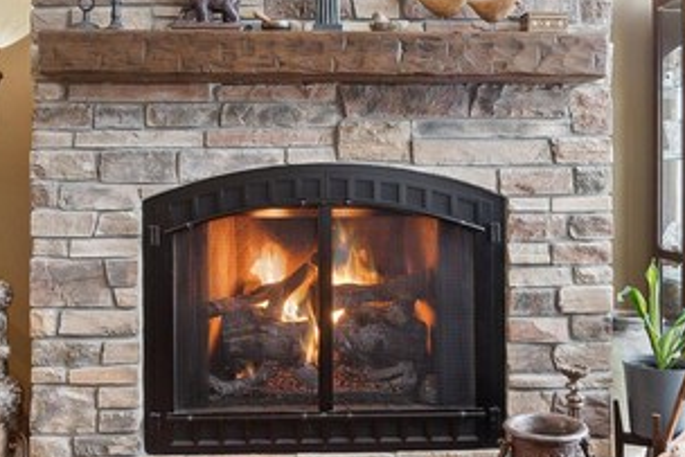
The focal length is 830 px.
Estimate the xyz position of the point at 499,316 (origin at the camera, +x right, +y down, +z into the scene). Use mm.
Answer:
(528, 293, 2842)

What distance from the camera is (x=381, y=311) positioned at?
113 inches

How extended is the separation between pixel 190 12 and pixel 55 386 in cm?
130

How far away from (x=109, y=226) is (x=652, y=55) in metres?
2.32

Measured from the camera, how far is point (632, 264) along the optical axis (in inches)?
139

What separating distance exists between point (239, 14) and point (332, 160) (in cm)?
57

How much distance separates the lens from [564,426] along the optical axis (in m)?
2.48

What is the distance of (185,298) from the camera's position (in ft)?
9.19

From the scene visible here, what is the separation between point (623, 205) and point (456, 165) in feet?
3.59

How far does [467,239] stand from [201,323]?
3.11 ft

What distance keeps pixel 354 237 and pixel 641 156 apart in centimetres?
144

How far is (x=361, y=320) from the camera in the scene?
2.87 metres

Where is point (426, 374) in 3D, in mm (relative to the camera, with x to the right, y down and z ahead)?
(288, 499, 2893)

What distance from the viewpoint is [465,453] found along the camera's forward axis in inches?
112

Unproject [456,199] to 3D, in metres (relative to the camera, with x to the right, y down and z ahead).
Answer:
(0.38, -0.10, 2.79)

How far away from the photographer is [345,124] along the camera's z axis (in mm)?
2744

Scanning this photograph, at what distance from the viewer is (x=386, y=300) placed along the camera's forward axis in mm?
2872

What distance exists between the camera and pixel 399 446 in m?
2.84
